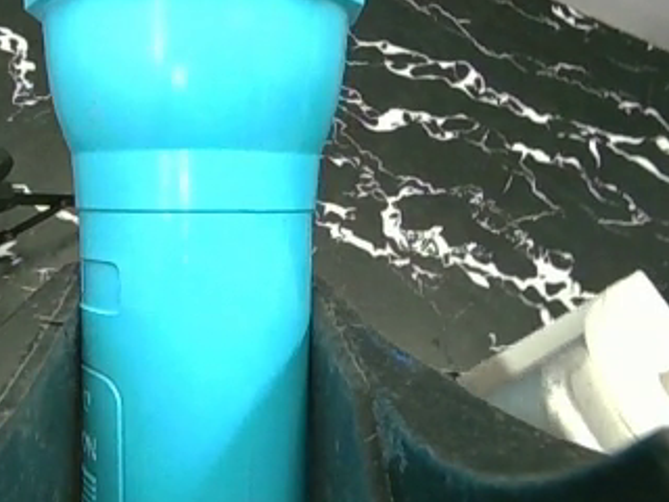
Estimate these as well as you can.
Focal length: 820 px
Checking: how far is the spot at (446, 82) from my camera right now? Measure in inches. 24.7 in.
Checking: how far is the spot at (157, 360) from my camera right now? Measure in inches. 4.3 in.
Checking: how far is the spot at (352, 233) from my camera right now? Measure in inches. 21.9 in.
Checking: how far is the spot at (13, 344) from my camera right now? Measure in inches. 3.9 in.
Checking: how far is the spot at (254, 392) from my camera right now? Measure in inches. 4.4 in.
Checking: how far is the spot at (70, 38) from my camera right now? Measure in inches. 4.1 in.
